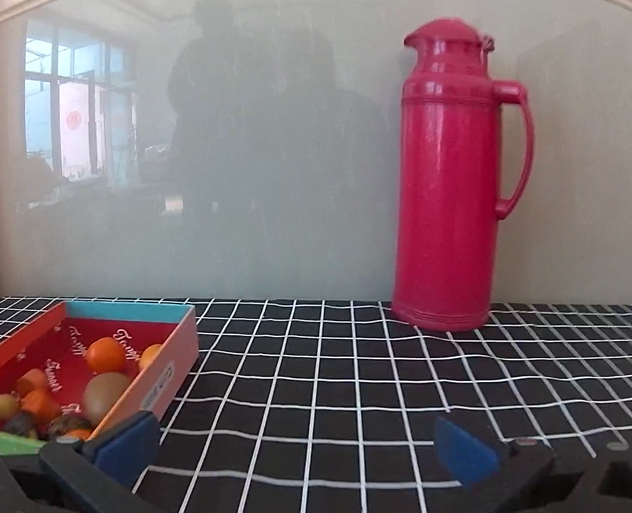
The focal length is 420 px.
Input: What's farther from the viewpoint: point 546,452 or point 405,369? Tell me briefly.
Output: Of point 546,452 and point 405,369, the one farther from the camera is point 405,369.
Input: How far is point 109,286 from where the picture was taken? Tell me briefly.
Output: Point 109,286 appears at a camera distance of 0.64 m.
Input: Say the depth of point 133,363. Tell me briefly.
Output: The distance between the lens and point 133,363 is 0.40 m.
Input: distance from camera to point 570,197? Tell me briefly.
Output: The distance between the lens and point 570,197 is 0.57 m.
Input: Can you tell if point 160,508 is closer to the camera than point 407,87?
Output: Yes
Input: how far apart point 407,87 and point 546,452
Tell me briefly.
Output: The distance of point 407,87 from point 546,452 is about 0.47 m.
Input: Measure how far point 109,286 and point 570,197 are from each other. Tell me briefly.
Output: The distance separating point 109,286 and point 570,197 is roughly 0.74 m.
